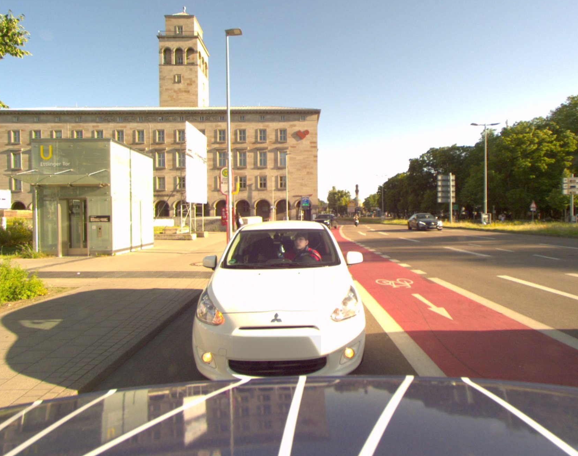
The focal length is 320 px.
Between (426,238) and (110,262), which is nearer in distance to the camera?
(110,262)

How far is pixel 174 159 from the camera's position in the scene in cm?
5623

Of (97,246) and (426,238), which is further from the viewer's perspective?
(426,238)

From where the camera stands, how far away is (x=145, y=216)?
14290mm

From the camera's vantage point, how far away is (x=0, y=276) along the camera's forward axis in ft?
20.4

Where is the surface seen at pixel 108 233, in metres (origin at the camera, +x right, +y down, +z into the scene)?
(-6.41, 0.19, 11.67)

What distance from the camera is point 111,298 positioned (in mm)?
6426

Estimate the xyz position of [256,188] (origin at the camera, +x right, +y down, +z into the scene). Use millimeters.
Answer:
(-5593, -7051, 56078)

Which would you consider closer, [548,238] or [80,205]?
[80,205]

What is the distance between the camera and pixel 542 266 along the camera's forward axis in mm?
8744

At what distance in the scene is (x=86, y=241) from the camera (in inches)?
459

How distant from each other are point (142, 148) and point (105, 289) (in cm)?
5562

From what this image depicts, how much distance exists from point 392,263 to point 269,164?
4777 cm

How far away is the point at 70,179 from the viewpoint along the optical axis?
10769 millimetres

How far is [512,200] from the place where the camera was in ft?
165

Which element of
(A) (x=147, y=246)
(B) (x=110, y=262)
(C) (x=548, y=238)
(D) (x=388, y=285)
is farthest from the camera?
(C) (x=548, y=238)

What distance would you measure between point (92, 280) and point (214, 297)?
253 inches

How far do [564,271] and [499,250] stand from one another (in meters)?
4.42

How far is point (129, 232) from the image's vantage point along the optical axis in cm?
1297

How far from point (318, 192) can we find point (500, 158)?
30.8 m

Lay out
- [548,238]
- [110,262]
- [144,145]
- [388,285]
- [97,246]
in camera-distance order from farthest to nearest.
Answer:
[144,145]
[548,238]
[97,246]
[110,262]
[388,285]

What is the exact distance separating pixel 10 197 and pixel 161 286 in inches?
2245

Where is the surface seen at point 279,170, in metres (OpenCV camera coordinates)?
(-1.49, -10.26, 55.80)
